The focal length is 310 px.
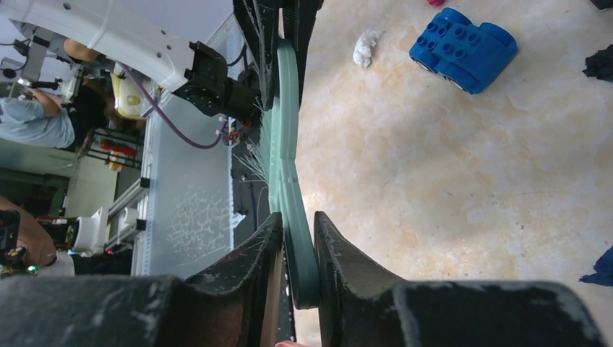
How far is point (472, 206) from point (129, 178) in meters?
4.163

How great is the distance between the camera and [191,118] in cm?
76.1

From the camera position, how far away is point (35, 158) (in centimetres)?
432.4

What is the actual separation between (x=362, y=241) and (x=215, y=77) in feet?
1.054

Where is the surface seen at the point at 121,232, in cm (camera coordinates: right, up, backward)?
(-51.4, -15.8, -86.2)

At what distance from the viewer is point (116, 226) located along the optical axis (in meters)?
0.941

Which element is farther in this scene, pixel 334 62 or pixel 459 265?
pixel 334 62

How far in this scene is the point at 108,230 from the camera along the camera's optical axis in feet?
3.185

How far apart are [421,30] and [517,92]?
0.137m

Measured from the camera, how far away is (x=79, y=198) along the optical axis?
14.312 ft

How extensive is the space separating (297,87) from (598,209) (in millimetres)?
234

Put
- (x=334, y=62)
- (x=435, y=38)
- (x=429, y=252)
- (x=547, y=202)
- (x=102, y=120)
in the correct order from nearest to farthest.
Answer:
(x=547, y=202), (x=429, y=252), (x=435, y=38), (x=334, y=62), (x=102, y=120)

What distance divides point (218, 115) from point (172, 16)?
274 millimetres

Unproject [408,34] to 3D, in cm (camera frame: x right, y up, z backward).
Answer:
(12.1, 16.9, -37.2)

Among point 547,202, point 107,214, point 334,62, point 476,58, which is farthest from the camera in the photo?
point 107,214

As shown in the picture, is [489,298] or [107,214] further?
[107,214]

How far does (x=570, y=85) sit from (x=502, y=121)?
0.174 ft

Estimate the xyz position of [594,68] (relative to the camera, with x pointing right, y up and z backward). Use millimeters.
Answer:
(221, 82, -238)

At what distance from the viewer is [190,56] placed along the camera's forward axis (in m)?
0.444

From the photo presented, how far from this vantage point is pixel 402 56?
0.372 meters

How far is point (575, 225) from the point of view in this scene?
0.229m

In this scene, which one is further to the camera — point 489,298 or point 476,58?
point 476,58

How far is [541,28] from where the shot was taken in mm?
273
